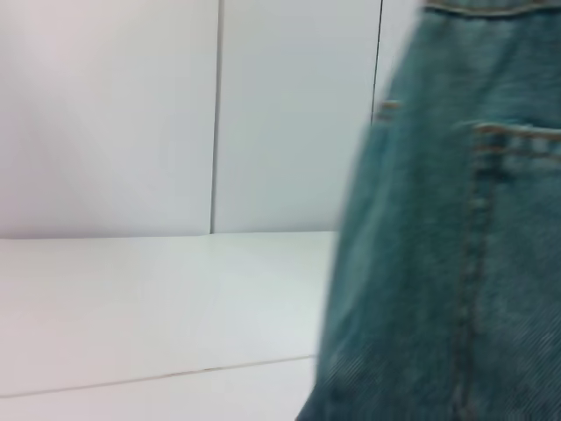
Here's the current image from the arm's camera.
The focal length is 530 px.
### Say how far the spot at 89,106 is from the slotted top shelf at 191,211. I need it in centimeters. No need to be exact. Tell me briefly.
I can't find the slotted top shelf in this picture.

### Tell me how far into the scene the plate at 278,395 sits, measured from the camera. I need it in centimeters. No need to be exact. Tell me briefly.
I can't find the plate in this picture.

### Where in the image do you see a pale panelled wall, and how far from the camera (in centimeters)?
131,113, 98 centimeters

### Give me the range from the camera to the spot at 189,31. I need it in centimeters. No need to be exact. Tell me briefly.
100 centimeters, roughly.

